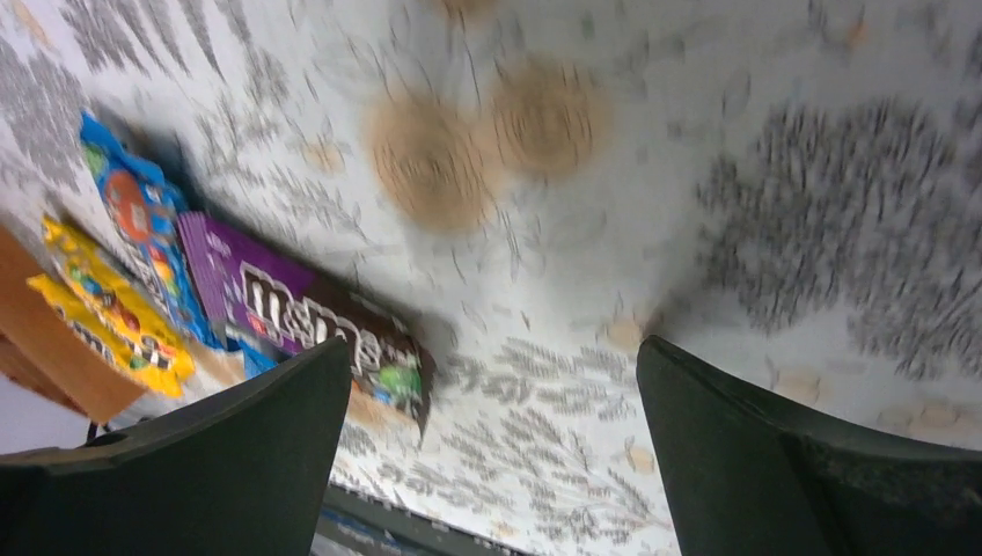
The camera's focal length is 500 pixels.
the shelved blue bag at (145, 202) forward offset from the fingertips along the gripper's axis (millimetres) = 76
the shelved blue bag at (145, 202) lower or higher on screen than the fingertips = higher
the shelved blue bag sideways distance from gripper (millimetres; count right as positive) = -144
